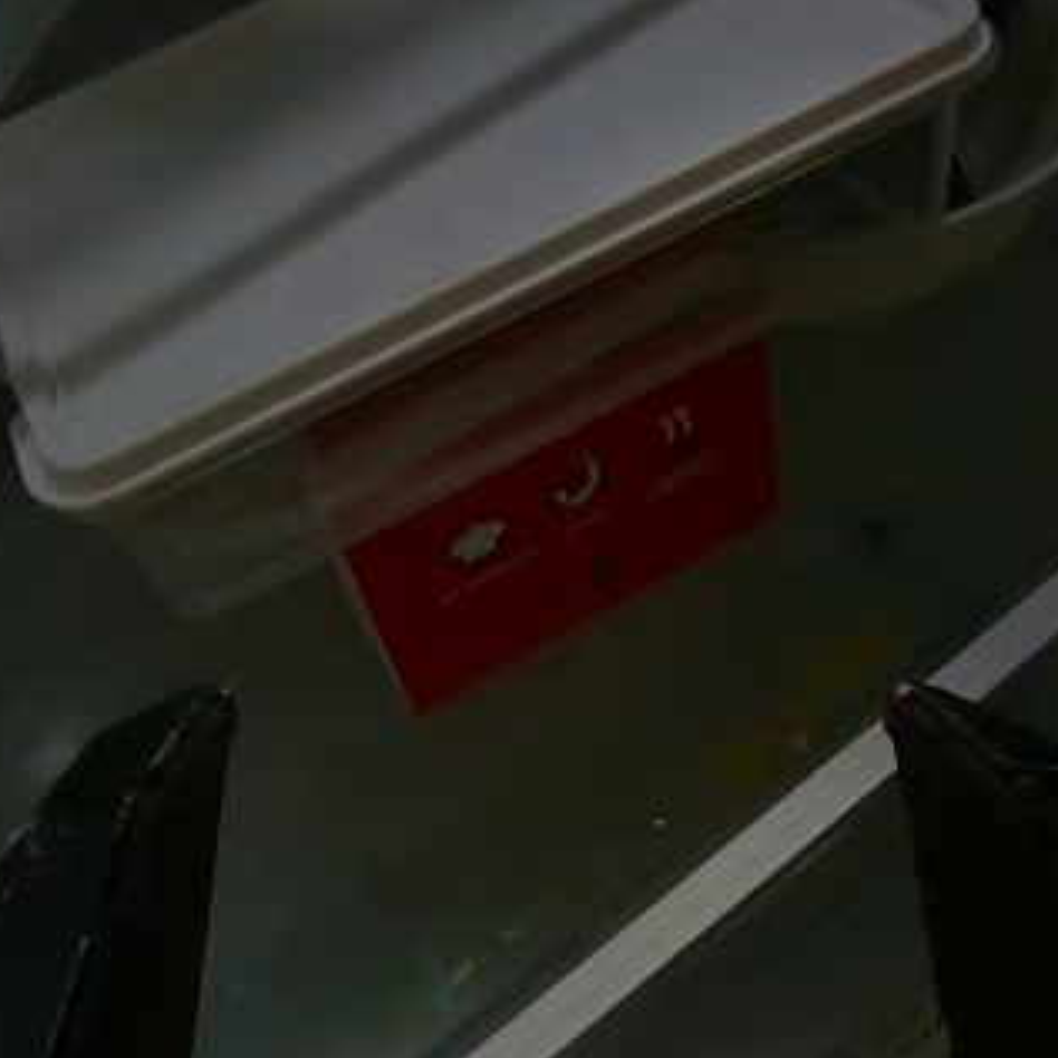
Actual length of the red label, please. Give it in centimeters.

The overall length of the red label works out to 11 centimetres.

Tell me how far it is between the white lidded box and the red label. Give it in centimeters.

In the real scene, the white lidded box and the red label are separated by 9 centimetres, point to point.

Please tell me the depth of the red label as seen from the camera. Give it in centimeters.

From where the picture was taken, the red label is about 31 centimetres away.

